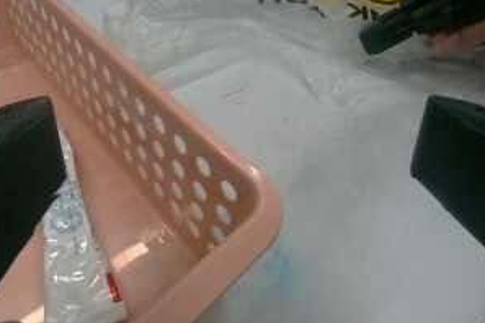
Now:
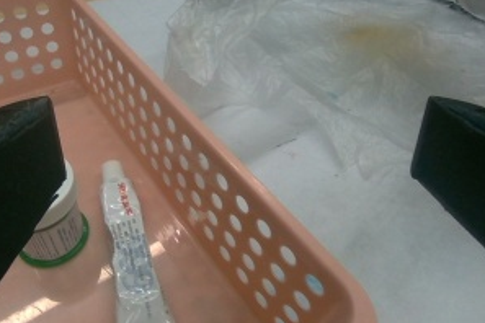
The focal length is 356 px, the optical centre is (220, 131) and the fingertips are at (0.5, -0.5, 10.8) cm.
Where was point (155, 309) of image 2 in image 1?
[84, 246]
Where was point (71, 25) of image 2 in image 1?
out of view
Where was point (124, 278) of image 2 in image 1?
[53, 220]
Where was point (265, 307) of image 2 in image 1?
[197, 235]
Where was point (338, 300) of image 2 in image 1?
[247, 198]
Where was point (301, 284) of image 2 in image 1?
[220, 196]
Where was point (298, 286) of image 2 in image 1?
[217, 199]
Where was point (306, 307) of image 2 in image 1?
[227, 221]
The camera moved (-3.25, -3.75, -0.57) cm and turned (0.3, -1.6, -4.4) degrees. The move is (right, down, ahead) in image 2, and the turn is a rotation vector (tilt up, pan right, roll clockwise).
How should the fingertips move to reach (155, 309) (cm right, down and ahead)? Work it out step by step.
Same point in image 1: (84, 246)
Lens distortion: small
Corrected for the turn = (84, 246) rotated by (-0.3, 1.6, 4.4) degrees = (87, 237)
Parallax in y = 237 - 309 = -72 px
Pixels from centre = 237 - 131 = 106 px
Depth = (focal length * move down - pixels from centre * move ahead) / parallax = (356 * (-3.75) - 106 * (-0.57)) / (-72) = (-1335 - (-60.42)) / (-72) = -1274.58 / (-72) = 17.7 cm
Right of the camera = (x - centre x) * depth / focal length = (155 - 220) * 17.7 / 356 = -3.2 cm
Down from the camera = (y - centre y) * depth / focal length = (309 - 131) * 17.7 / 356 = 8.8 cm
From the fingertips = (right, down, depth) - fingertips = (-3.2, 8.8, 17.7) - (0.5, -0.5, 10.8) = (-3.7, 9.3, 6.9) cm
Between the fingers? no
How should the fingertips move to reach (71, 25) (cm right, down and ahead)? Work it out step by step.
Same point in image 1: out of view, so can't triangulate
Depth by eye ~ 26.7 cm
Right of the camera = (x - centre x) * depth / focal length = (71 - 220) * 26.7 / 356 = -11.2 cm
Down from the camera = (y - centre y) * depth / focal length = (25 - 131) * 26.7 / 356 = -7.9 cm
From the fingertips = (right, down, depth) - fingertips = (-11.2, -7.9, 26.7) - (0.5, -0.5, 10.8) = (-11.7, -7.4, 15.9) cm
Between the fingers? no
